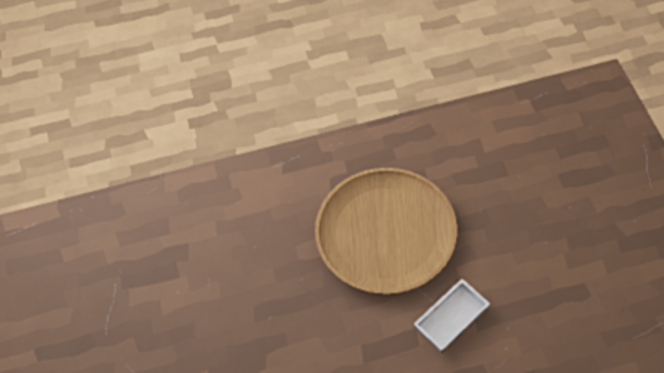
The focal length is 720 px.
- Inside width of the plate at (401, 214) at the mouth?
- Roughly 14 cm.
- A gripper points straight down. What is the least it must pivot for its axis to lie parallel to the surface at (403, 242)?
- Roughly 90°.
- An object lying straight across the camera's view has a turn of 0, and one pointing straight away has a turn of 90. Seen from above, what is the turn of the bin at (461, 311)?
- Roughly 42°.
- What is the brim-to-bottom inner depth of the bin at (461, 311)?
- Roughly 1 cm.
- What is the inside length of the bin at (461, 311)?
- Roughly 7 cm.
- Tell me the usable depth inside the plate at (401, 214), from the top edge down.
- Roughly 1 cm.
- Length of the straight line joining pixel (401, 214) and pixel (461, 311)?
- Roughly 13 cm.
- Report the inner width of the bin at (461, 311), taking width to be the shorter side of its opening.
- Roughly 3 cm.
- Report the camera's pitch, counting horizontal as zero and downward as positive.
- Roughly 59°.
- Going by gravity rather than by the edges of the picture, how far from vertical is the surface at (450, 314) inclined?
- Roughly 90°.
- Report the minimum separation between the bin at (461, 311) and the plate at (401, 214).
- Roughly 2 cm.
